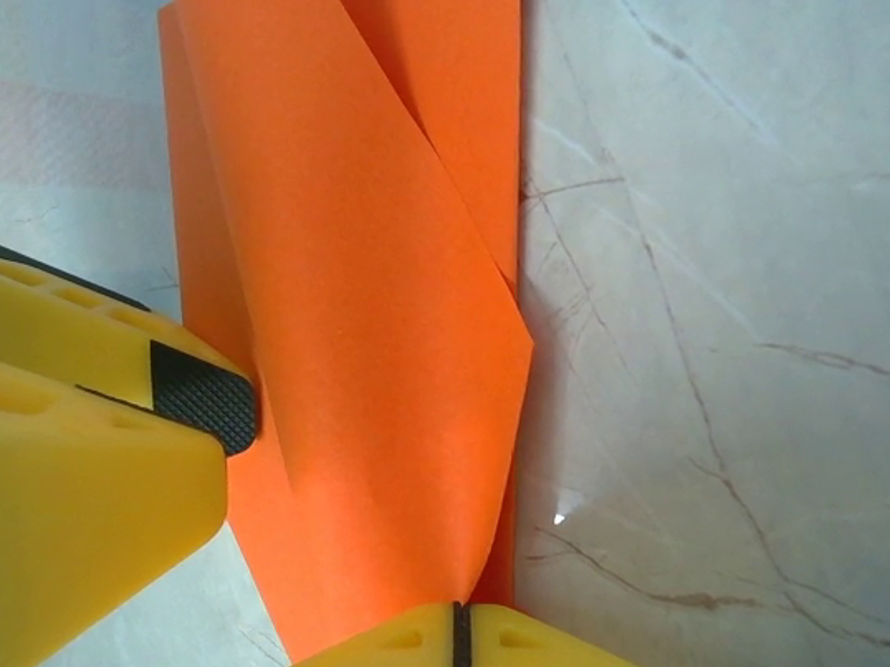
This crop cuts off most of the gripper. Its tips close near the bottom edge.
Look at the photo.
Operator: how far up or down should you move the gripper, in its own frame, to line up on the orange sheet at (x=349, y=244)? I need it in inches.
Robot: Up 2.0 in.
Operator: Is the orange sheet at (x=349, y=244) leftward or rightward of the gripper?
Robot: Left.
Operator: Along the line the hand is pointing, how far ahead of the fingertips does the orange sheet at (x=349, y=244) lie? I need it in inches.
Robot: About 1.0 in.
